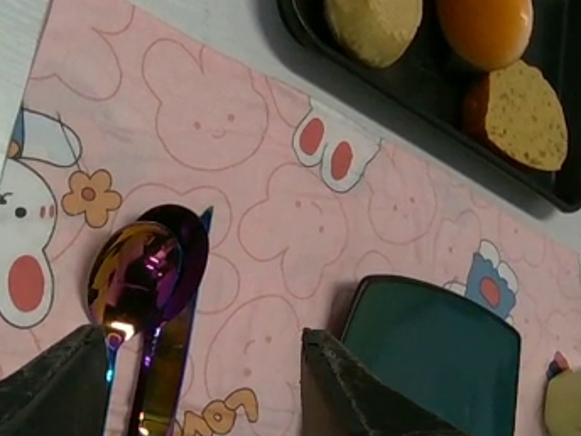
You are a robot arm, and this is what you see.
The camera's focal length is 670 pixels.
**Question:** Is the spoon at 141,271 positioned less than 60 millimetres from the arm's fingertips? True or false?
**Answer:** false

